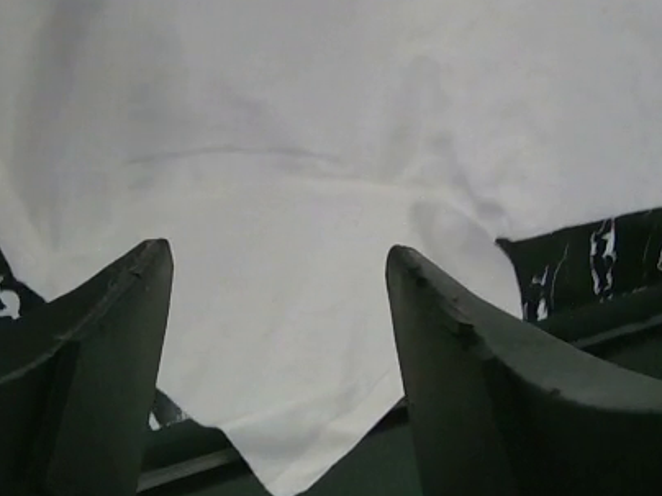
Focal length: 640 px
Q: The gripper tips — how far from the white cloth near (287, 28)?
A: 13 cm.
